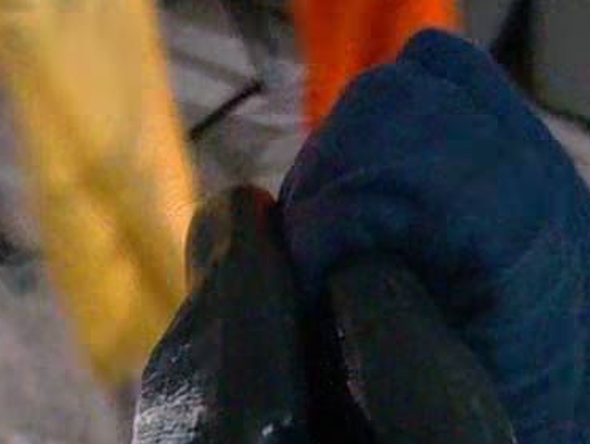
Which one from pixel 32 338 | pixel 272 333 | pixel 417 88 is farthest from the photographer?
pixel 32 338

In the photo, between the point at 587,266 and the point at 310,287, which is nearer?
the point at 310,287

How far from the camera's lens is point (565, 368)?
99mm

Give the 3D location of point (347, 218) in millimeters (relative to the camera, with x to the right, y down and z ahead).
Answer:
(6, 0, 80)

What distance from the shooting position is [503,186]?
0.086 m

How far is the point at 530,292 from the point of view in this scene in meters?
0.089

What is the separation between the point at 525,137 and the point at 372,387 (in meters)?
0.049

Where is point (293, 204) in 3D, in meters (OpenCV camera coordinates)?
(0.000, -0.002, 0.086)

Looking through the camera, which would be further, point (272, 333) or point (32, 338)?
point (32, 338)

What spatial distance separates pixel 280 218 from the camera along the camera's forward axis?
87 millimetres

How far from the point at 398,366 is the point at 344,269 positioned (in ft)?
0.048

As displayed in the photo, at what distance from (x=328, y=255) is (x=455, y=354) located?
0.019 m

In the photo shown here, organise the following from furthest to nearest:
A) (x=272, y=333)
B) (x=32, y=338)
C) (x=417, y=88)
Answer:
(x=32, y=338) → (x=417, y=88) → (x=272, y=333)

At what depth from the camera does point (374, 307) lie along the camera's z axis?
0.224ft

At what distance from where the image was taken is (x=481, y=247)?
3.26 inches

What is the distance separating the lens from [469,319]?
8.8 centimetres

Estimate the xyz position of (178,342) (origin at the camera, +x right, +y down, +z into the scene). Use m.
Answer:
(-0.012, 0.012, 0.065)

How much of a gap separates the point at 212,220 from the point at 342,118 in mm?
23

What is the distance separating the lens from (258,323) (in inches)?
2.52

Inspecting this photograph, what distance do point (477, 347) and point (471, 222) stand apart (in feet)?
0.063

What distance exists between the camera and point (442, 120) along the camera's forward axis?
0.289 ft

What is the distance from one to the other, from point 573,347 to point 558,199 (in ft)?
0.073

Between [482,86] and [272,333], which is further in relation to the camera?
[482,86]
